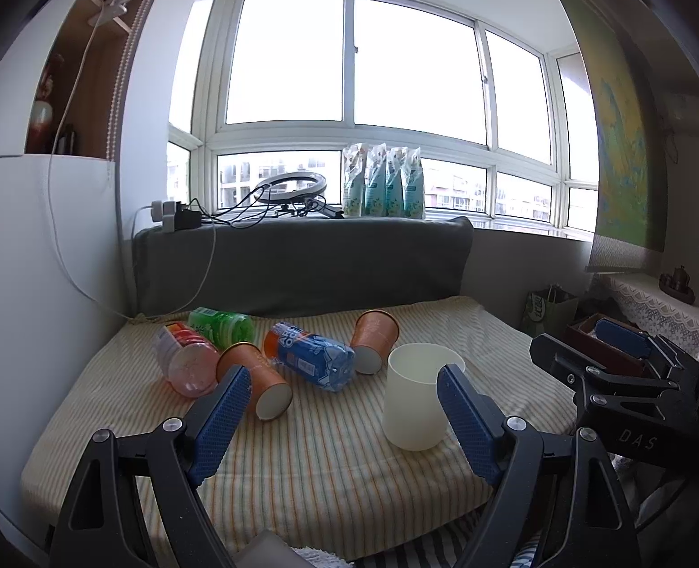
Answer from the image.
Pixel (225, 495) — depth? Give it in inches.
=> Close to 6.9 inches.
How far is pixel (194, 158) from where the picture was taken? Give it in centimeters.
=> I'd say 107.1 centimeters.
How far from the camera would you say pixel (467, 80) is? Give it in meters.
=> It's about 1.267 meters away.
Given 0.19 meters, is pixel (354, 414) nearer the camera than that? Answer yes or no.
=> no
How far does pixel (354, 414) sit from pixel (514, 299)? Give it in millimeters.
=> About 703 millimeters.
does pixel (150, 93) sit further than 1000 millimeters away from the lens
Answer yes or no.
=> no
